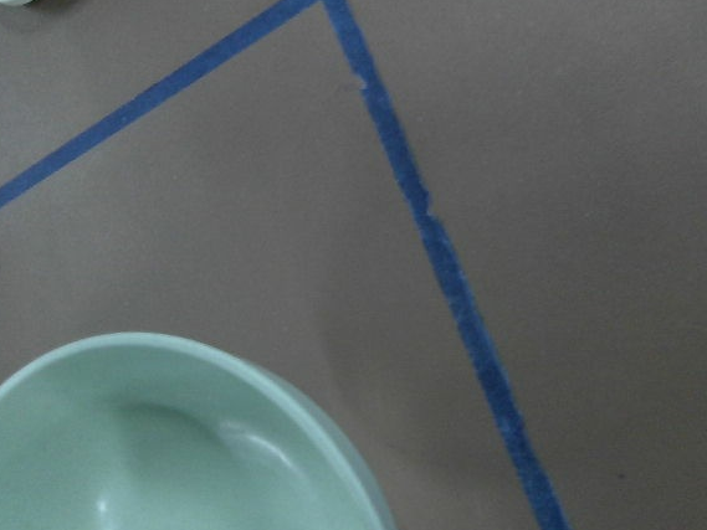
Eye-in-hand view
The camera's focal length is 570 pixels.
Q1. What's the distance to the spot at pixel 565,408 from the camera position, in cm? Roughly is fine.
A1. 20 cm

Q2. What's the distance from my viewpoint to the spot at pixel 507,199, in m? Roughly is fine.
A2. 0.21 m

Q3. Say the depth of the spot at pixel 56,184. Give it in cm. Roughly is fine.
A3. 29 cm

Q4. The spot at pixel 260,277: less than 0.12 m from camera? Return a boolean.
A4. false

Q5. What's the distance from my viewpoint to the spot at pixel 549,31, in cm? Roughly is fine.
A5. 20 cm

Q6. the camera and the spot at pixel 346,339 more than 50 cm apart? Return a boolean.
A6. false

